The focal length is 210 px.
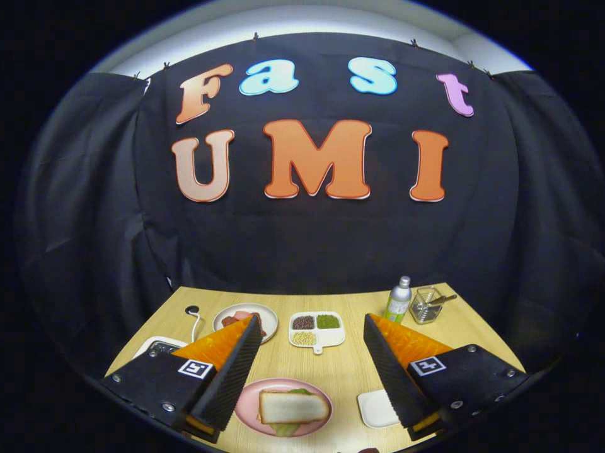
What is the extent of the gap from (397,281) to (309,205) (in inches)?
20.04

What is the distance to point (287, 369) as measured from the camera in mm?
381

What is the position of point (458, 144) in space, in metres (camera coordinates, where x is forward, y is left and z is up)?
(0.587, -0.614, 0.390)

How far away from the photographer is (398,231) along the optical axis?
71.3cm

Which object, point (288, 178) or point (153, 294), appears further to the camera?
point (153, 294)

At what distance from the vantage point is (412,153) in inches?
24.71

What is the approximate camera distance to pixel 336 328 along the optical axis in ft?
1.70

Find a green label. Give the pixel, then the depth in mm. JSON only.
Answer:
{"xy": [396, 306], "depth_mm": 472}

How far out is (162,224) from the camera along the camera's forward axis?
82.9 cm

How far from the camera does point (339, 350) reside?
44.1 cm

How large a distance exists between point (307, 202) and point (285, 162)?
179 millimetres

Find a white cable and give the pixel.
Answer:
(195, 324)

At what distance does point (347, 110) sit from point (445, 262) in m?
0.81

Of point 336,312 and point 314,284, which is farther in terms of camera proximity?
point 314,284

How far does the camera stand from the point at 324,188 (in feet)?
2.29

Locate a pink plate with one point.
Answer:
(249, 402)

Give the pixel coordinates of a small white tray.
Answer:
(376, 409)

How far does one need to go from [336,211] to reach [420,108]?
583mm

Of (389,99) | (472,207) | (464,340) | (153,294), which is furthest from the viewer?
(153,294)

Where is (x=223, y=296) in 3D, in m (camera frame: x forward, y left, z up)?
(0.689, 0.297, -0.295)

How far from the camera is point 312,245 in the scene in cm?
76.3

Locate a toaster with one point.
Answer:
(159, 346)
